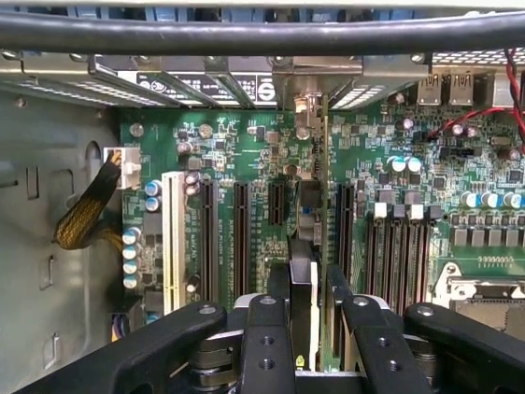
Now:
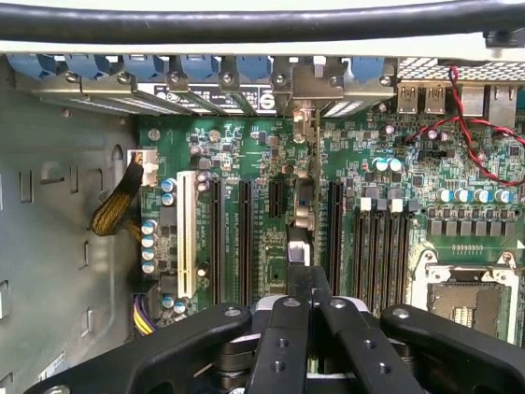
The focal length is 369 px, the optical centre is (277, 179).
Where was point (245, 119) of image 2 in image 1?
[240, 112]
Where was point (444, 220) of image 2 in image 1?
[469, 228]
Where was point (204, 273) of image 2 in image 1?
[193, 288]
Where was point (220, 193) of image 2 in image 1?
[213, 197]
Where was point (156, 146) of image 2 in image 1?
[139, 143]
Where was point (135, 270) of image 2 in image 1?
[117, 283]
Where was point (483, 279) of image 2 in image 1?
[513, 296]
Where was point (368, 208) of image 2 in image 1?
[383, 215]
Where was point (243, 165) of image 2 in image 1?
[238, 165]
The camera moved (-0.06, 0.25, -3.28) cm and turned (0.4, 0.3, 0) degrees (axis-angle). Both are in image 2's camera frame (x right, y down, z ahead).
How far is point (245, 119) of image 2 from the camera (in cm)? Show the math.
Match in image 1: (240, 112)
Lens distortion: small
Without the rotation = (240, 112) rotated by (-0.4, -0.3, 0) degrees = (238, 115)
Disparity in x = 238 - 245 = -7 px, too small to triangulate
Depth by eye ≈ 25.5 cm
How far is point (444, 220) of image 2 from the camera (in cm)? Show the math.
Match in image 1: (469, 228)
Lens distortion: small
Without the rotation = (469, 228) rotated by (-0.4, -0.3, 0) degrees = (467, 230)
Disparity in x = 467 - 444 = 23 px
Pixels from centre = 467 - 277 = 190 px
Depth = (focal length · move right - pixels from centre · move ahead) / disparity = (369 · (-0.06) - 190 · (-3.28)) / 23 = (-22.14 - (-623.2)) / 23 = 601.06 / 23 = 26.1 cm
